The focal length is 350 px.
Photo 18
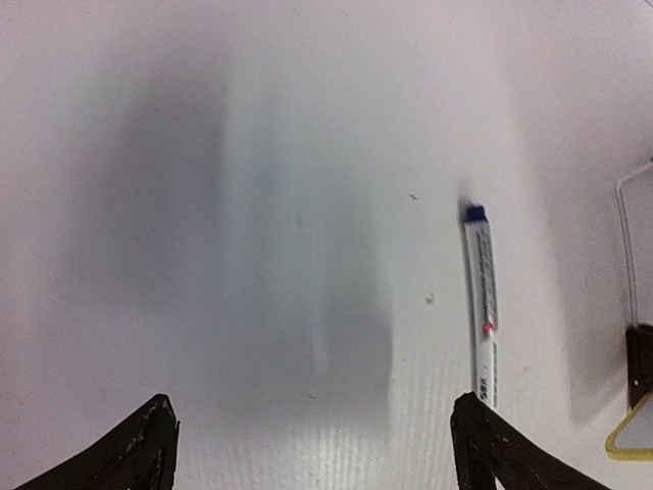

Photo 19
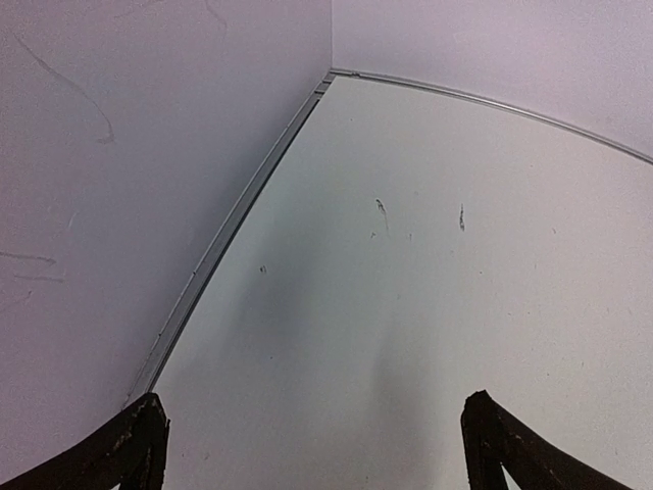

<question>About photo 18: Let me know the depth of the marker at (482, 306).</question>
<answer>I'd estimate 144 millimeters.</answer>
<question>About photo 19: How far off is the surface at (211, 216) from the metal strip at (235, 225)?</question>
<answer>Roughly 20 millimeters.</answer>
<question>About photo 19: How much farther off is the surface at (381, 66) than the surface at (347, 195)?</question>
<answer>That's about 146 millimeters.</answer>
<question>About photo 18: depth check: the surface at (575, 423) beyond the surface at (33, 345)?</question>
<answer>Yes.</answer>
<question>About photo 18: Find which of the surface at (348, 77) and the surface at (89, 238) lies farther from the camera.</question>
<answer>That would be the surface at (348, 77).</answer>
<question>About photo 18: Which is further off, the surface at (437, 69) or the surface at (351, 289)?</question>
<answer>The surface at (437, 69), it's more distant.</answer>
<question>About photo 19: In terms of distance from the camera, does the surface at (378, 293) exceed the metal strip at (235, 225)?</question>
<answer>No.</answer>
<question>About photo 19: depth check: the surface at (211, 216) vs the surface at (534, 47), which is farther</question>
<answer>The surface at (534, 47) is the farther one.</answer>
